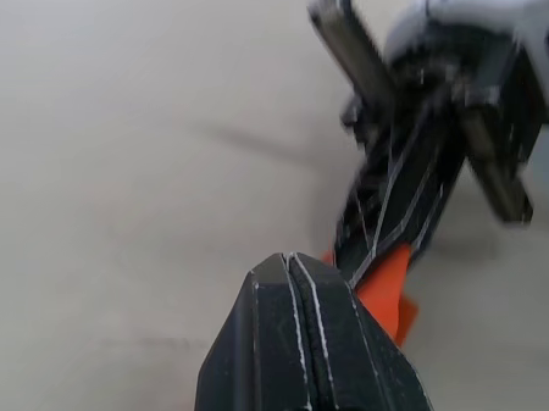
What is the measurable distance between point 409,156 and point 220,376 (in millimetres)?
124

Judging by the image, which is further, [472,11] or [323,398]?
[472,11]

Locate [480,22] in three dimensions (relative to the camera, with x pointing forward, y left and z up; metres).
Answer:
(0.165, -0.068, 0.060)

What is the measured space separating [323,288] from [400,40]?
142 millimetres

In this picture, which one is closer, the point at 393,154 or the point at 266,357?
the point at 266,357

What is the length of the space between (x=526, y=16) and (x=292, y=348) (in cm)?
14.3

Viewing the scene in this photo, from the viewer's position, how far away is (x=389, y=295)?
141mm

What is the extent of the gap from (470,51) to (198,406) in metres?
0.15

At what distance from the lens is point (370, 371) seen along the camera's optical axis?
6.2 centimetres

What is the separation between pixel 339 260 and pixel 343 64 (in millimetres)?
74

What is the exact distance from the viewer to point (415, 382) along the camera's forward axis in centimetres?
6.3

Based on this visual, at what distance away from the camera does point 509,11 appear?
159mm

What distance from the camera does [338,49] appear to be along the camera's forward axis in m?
0.18

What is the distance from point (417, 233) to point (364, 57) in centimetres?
6.6

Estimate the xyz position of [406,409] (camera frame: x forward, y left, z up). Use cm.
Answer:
(5.9, -1.7, -2.6)

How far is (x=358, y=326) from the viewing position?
0.220 ft

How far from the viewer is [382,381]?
61 mm

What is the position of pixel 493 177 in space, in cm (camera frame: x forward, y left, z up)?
(17.6, -7.8, 1.0)

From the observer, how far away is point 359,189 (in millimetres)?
166

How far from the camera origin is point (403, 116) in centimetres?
18.0
